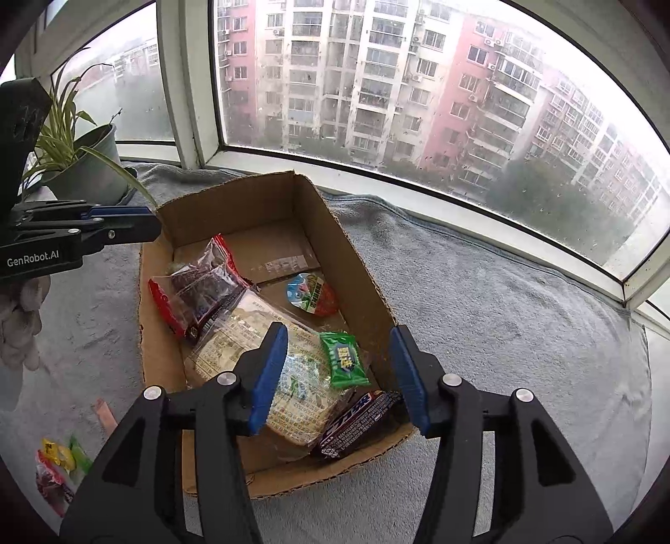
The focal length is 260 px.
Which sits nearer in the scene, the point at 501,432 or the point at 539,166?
the point at 501,432

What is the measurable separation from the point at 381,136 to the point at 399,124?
2.9cm

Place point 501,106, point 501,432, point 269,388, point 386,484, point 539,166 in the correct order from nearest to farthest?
point 501,432 → point 269,388 → point 386,484 → point 501,106 → point 539,166

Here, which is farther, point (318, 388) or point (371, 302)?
point (371, 302)

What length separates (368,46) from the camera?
0.669 feet

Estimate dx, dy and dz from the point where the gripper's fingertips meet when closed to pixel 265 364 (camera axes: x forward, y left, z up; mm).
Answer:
(-49, 25, 3)

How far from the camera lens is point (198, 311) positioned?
7.32 inches

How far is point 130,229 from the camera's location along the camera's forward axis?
0.402 feet

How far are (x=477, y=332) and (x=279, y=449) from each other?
217mm

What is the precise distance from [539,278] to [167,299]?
1.455 ft

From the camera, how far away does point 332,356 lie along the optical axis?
16.5 cm

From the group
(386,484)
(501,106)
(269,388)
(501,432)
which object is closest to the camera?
(501,432)

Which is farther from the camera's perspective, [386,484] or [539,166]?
[539,166]

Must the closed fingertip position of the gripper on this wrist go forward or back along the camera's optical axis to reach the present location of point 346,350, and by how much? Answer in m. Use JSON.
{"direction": "forward", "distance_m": 0.040}

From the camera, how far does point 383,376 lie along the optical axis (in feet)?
0.61

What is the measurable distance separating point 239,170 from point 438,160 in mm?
270

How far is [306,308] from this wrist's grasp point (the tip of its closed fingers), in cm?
8.4

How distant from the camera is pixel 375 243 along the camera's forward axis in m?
0.29

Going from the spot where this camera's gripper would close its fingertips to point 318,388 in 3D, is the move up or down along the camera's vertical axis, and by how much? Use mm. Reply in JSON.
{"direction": "down", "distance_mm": 44}

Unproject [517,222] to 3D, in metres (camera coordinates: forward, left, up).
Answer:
(0.313, -0.269, 0.063)

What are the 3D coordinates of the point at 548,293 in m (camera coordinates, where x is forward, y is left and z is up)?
(0.274, -0.300, -0.042)

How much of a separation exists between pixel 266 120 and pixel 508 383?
43.4 cm

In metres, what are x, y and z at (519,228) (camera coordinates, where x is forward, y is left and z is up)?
(0.315, -0.274, 0.055)

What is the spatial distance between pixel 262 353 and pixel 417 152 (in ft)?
0.98

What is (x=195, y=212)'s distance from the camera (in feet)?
0.78

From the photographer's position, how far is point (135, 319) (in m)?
0.20

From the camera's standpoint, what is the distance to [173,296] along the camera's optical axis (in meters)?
0.17
